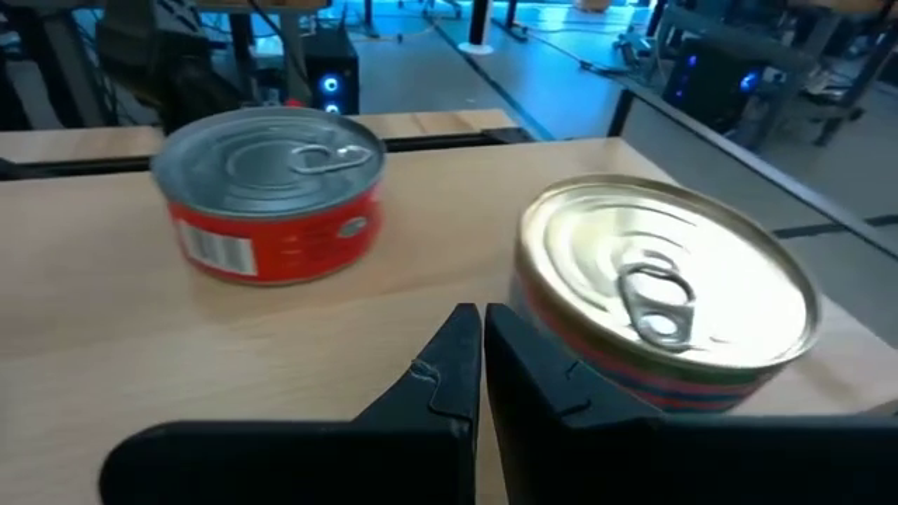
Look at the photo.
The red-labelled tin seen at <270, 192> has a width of 70 millimetres.
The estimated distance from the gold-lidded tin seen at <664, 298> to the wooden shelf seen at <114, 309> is 176 millimetres.
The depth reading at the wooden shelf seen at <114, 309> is 152 millimetres.
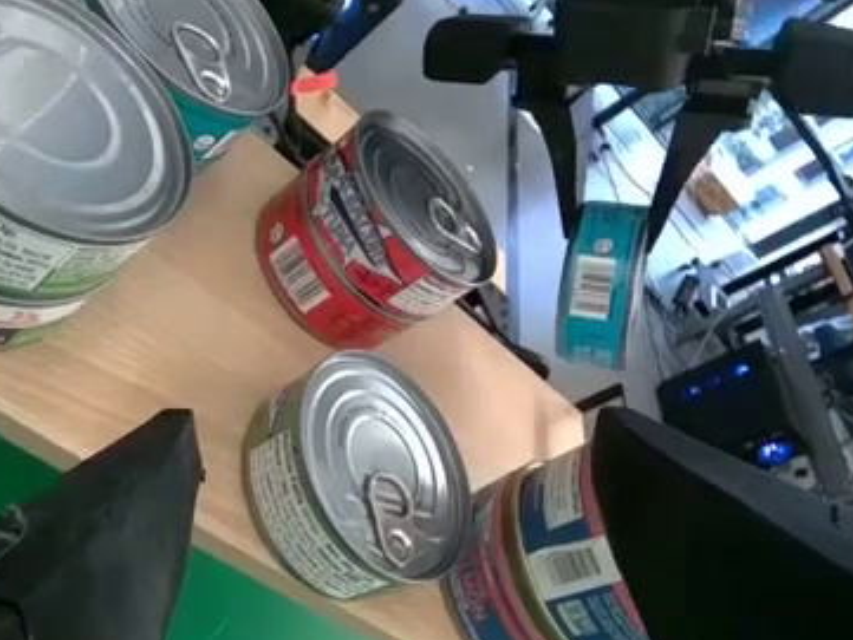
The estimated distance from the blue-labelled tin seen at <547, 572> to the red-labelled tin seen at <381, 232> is 138 millimetres.
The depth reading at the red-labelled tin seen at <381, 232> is 291 millimetres.
